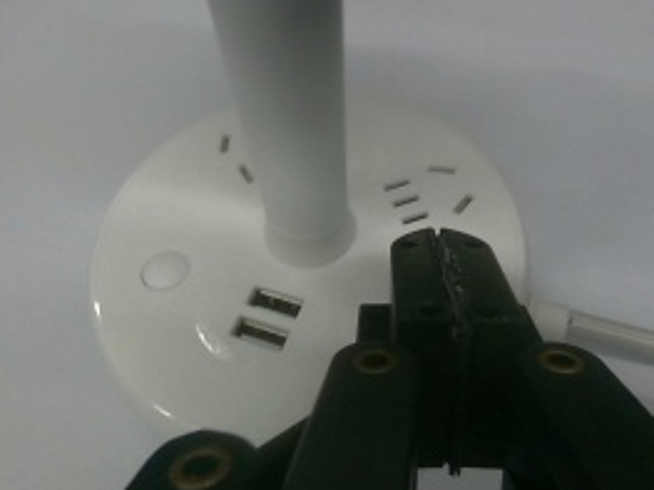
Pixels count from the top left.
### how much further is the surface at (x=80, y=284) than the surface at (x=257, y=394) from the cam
5.6 cm

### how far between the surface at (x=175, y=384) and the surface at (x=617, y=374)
12.0 cm

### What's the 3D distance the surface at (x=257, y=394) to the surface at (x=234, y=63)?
7.0 cm

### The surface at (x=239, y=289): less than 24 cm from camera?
Yes

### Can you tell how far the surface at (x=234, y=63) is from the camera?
9.8 cm

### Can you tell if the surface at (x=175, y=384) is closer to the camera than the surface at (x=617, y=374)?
Yes

